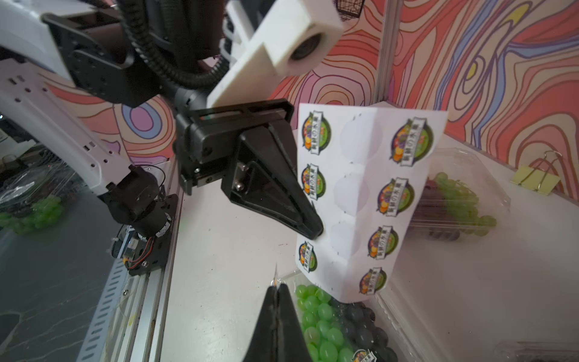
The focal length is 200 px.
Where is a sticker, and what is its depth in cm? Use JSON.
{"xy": [413, 141], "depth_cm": 9.7}
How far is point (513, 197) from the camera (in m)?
0.373
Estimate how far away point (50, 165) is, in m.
0.615
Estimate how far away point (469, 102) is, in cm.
49.5
